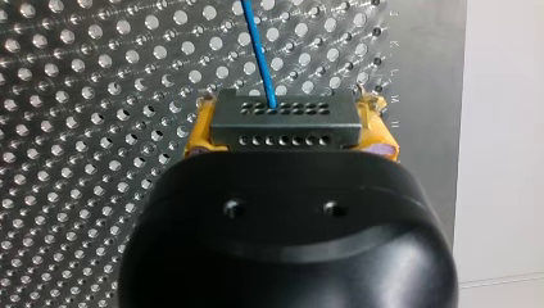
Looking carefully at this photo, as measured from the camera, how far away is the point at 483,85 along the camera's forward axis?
2.665 feet

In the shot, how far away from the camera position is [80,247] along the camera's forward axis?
0.345 metres

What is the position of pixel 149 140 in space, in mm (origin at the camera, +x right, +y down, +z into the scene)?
(-95, -14, 302)

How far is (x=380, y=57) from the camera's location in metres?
0.276

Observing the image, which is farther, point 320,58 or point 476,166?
point 476,166

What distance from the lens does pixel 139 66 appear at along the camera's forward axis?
0.908 ft

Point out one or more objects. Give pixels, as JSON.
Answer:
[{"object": "blue cable", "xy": [257, 44]}, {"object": "dark grey connector", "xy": [282, 128]}]

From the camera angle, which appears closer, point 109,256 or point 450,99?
point 450,99

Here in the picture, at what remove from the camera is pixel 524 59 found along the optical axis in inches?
31.00

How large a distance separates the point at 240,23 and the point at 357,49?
0.084m

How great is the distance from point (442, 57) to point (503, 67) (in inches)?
25.11

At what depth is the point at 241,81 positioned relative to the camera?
0.282 m

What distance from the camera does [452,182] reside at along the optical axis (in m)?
0.321

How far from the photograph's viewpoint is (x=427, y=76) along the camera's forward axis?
0.282 meters

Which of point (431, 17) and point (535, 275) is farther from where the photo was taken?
point (535, 275)

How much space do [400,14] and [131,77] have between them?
195 mm

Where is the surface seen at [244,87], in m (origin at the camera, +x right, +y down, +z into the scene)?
(-0.020, -0.052, 0.284)

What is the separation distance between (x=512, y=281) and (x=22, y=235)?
1218 millimetres
